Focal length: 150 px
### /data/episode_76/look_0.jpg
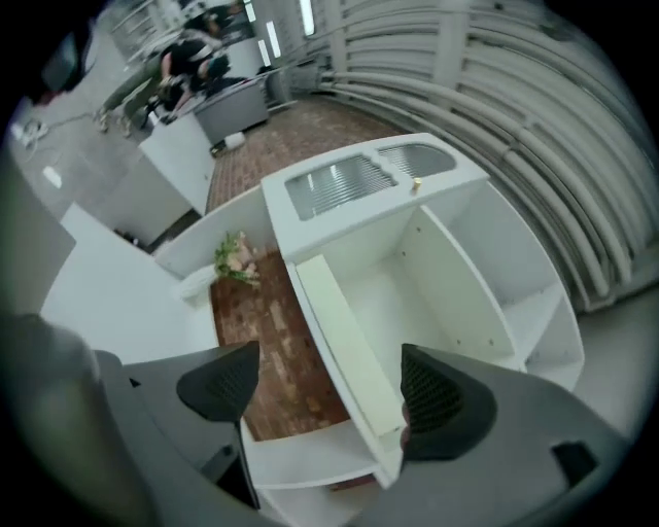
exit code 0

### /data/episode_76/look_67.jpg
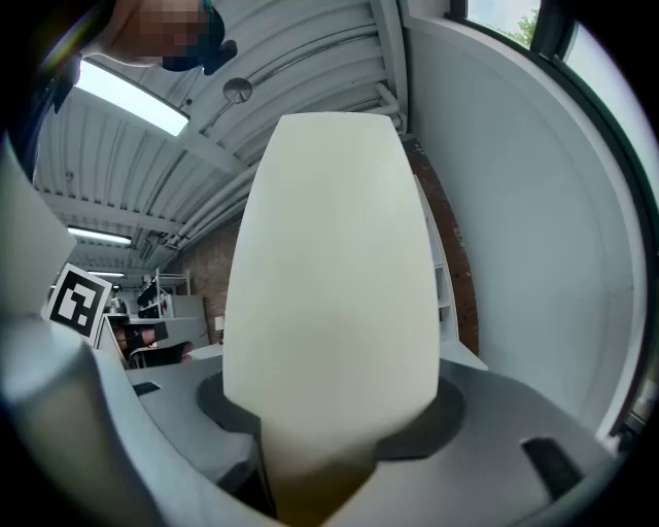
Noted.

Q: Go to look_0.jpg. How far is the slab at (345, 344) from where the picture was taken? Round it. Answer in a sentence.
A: The depth is 9 inches.
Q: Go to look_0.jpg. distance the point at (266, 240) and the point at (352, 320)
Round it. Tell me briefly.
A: Roughly 21 inches.
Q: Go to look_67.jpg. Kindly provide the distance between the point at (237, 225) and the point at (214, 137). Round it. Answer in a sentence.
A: That's roughly 47 inches.
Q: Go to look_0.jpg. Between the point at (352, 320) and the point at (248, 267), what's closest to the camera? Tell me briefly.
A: Looks like the point at (352, 320).
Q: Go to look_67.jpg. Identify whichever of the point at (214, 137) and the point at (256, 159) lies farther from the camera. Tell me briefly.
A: Farther: the point at (256, 159)
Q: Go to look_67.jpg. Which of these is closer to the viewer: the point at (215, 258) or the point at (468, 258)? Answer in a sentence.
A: I'd say the point at (468, 258).
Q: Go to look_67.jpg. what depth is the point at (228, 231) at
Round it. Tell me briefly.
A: Estimated at 82 inches.
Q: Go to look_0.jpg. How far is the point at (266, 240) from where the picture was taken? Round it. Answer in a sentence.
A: I'd estimate 25 inches.
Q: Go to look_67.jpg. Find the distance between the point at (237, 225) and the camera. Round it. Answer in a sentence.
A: I'd estimate 80 inches.
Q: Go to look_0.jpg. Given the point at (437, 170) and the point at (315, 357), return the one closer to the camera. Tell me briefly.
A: Looks like the point at (437, 170).
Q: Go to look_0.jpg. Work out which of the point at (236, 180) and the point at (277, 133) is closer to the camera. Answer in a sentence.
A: The point at (236, 180) is nearer the lens.
